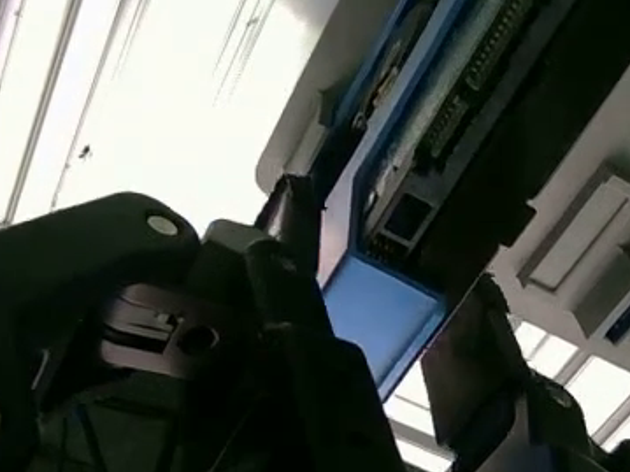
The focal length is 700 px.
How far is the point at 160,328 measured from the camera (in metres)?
0.105

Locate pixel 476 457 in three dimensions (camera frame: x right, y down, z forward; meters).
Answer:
(0.028, 0.039, 0.118)

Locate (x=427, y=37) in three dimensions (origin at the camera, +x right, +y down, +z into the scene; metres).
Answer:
(0.022, -0.038, 0.139)

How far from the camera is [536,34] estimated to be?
11.0cm

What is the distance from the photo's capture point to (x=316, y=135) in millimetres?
261

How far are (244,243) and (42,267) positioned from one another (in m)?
0.040

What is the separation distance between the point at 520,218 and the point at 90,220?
71 mm

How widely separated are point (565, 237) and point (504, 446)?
18.2 cm

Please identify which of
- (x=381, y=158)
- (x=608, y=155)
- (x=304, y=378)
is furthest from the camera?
(x=608, y=155)

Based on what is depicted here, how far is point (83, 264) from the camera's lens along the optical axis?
90 millimetres

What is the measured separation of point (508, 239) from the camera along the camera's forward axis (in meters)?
0.124

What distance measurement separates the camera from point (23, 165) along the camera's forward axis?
0.951 feet

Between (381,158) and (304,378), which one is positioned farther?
(381,158)

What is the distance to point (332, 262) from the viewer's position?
0.423 feet

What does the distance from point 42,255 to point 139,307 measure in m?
0.018

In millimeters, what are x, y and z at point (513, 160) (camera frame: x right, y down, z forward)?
(33, -13, 118)

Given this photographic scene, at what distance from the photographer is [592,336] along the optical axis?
0.912 ft

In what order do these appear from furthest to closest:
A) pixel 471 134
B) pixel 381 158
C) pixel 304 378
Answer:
pixel 381 158 > pixel 471 134 > pixel 304 378

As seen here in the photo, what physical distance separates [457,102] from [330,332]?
44 mm

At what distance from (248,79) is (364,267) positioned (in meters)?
0.164

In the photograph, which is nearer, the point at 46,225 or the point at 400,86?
the point at 46,225

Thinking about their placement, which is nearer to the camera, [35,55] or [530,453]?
[530,453]

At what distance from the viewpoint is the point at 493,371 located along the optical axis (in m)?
0.126
